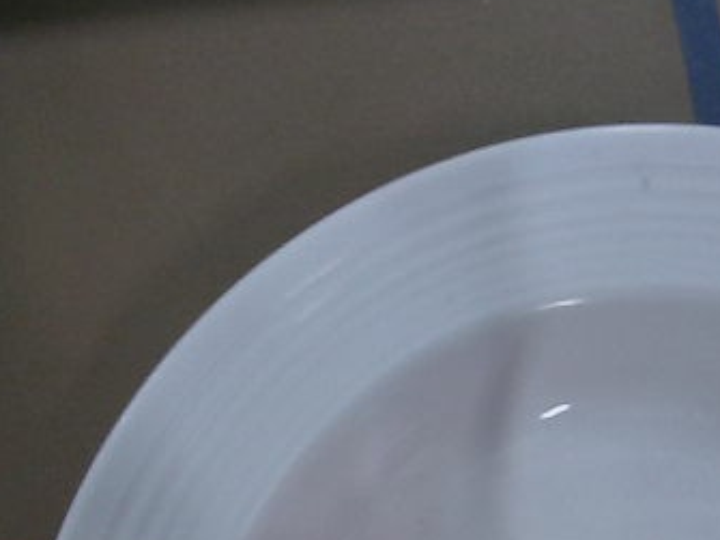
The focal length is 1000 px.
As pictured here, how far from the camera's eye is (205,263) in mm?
214

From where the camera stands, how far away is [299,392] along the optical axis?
0.18 meters

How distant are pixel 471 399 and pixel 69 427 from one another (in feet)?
0.28

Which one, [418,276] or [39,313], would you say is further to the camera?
[39,313]

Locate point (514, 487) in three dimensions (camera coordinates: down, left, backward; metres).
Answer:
(0.042, -0.030, -0.190)

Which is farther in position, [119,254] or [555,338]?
[119,254]

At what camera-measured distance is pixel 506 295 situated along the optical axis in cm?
18.1

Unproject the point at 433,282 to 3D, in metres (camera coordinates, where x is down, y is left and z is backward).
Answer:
(0.002, -0.013, -0.179)

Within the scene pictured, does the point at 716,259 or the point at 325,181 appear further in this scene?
the point at 325,181

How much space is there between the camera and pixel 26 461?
0.21 metres

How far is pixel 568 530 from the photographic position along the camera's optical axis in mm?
190

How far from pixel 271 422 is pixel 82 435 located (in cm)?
5.3

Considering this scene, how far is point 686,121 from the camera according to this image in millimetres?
215

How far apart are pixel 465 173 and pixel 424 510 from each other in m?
0.06

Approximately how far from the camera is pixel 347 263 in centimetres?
17.8

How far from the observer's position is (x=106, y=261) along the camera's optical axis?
216 mm

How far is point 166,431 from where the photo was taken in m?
0.17

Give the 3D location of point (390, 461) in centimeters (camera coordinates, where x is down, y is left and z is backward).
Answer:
(3.6, -0.6, -18.4)

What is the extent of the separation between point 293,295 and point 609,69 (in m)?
0.09

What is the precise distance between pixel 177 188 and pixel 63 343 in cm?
4.0

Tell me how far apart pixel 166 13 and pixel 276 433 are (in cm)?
10.0
